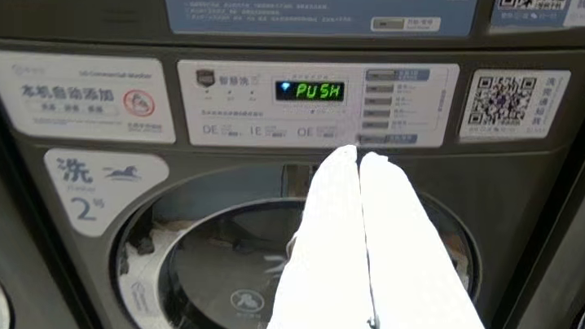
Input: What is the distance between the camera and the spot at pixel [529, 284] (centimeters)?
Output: Somewhere near 81.0 cm.
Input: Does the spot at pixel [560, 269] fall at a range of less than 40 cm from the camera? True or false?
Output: false
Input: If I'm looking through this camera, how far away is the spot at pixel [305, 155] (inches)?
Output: Maybe 24.0 in.
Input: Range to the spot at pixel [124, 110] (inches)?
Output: Around 22.9 in.
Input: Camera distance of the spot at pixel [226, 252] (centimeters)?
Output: 76.3 cm from the camera.
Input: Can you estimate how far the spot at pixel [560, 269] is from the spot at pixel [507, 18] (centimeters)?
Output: They're about 41.8 cm apart.
